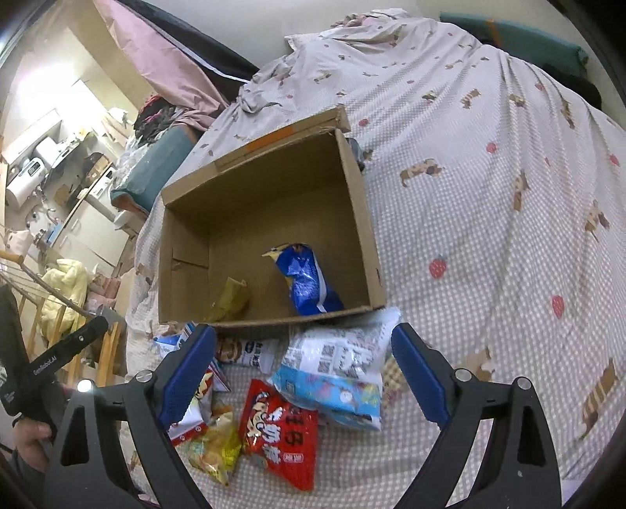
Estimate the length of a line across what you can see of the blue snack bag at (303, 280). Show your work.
Physical size ~ 3.9 cm
Endpoints: (289, 289), (321, 270)
Size in pixels = sqrt((321 - 289)**2 + (289 - 270)**2) = 37 px
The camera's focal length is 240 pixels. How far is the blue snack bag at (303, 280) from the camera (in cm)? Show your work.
Distance from the camera = focal length * physical size / size in pixels = 240 * 3.9 / 37 = 25.3 cm
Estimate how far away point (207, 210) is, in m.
0.35
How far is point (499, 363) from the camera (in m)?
0.15
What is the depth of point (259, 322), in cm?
21.3
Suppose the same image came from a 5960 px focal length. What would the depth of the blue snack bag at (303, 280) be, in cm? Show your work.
Distance from the camera = focal length * physical size / size in pixels = 5960 * 3.9 / 37 = 628.2 cm
